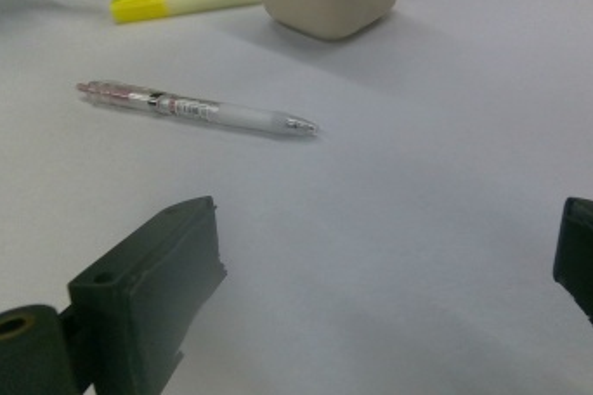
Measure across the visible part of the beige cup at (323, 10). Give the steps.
Real size ≈ 8.6 cm
Edge pixels: (267, 10), (389, 10)
Size in the image = 389 − 267 = 122 px
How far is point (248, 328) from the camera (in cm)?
13.0
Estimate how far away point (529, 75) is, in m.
0.228
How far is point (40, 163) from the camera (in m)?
0.187
